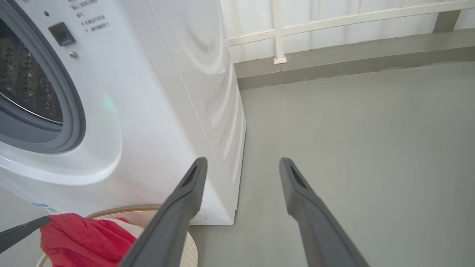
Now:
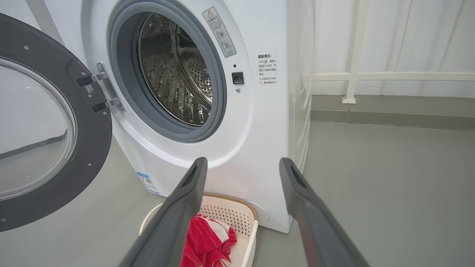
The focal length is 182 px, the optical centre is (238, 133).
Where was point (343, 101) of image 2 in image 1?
[275, 61]
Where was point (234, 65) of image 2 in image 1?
[45, 13]
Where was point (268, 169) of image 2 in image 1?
[171, 163]
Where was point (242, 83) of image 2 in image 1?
[72, 41]
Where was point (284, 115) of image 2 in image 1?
[150, 81]
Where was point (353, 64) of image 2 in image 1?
[276, 18]
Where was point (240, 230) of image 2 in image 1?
hidden
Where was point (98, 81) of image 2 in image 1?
out of view
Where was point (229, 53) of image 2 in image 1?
out of view
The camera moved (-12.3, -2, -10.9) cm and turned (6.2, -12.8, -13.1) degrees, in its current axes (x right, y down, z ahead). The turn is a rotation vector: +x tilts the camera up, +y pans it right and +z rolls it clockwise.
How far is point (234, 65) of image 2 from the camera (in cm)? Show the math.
Same point in image 1: (45, 13)
Lens distortion: too large to triangulate
Estimated depth ≈ 34.1 cm
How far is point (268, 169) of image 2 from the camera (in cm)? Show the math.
Same point in image 1: (171, 163)
Lens distortion: small
With the camera's turn undone = (171, 163) rotated by (-6.2, 12.8, 13.1) degrees = (206, 170)
Parallax in x = 206 − 268 = -62 px
Pixels from centre = 206 − 238 = -32 px
Depth = (focal length × move right − pixels from centre × move ahead) / parallax = (182 × (-12.3) − (-32) × (-10.9)) / (-62) = (-2238.6 − 348.8) / (-62) = -2587.4 / (-62) = 41.7 cm
